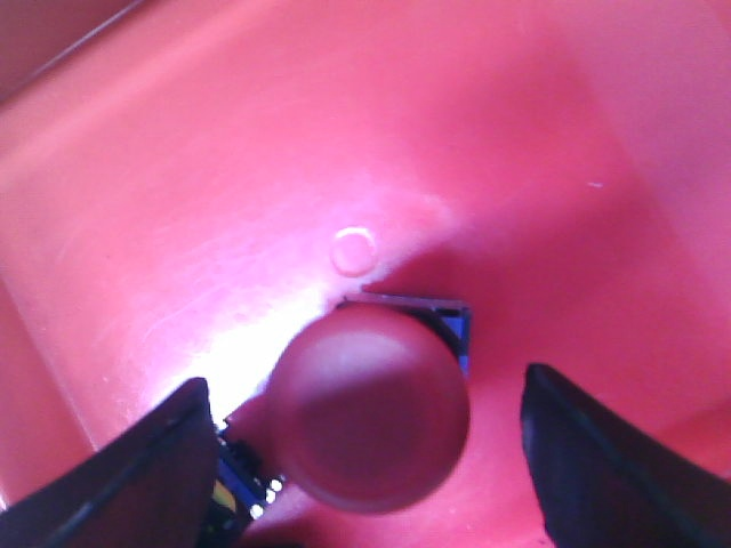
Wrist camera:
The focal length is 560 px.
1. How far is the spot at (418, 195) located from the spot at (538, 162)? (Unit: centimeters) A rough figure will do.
That's roughly 4cm.
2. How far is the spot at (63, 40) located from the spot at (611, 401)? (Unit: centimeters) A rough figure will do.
That's roughly 20cm.
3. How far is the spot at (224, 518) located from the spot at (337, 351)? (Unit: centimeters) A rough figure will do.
That's roughly 8cm.
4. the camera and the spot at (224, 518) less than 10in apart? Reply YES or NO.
YES.
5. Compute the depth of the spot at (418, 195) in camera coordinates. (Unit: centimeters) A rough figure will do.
Depth: 17cm.
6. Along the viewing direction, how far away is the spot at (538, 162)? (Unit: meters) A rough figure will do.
0.17m or so.
